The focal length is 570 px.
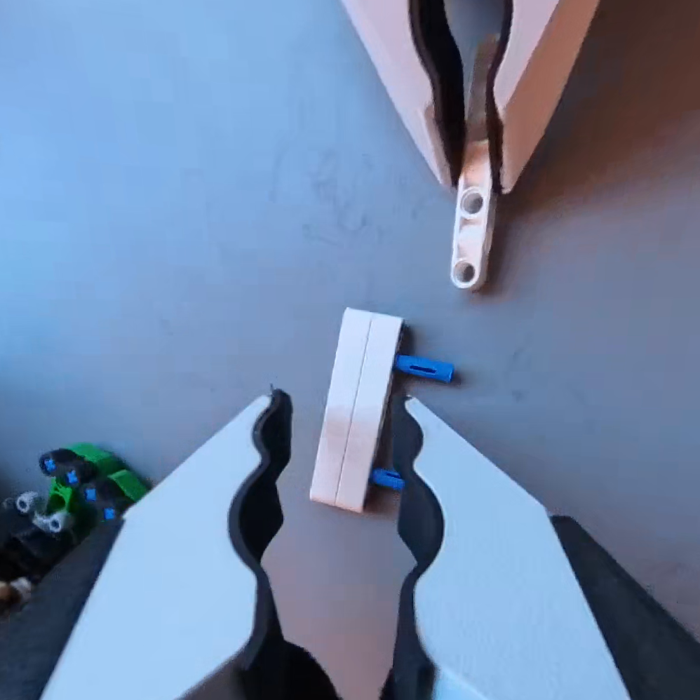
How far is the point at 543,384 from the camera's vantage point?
0.15m

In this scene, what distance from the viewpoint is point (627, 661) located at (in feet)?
0.21

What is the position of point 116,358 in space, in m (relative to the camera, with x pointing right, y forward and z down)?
(-0.073, 0.180, 0.006)

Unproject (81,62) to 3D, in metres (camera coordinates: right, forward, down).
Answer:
(-0.078, 0.185, -0.078)

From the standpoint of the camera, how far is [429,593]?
2.91 inches

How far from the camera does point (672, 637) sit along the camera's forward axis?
68 mm

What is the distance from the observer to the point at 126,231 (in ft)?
0.59

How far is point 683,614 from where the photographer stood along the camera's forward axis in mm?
141

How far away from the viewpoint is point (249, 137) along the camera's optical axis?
173mm

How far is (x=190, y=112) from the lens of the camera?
17.7 cm

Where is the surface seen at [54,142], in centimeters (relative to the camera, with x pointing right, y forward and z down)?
(-8.9, 18.6, -5.8)

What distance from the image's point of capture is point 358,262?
16.4 centimetres
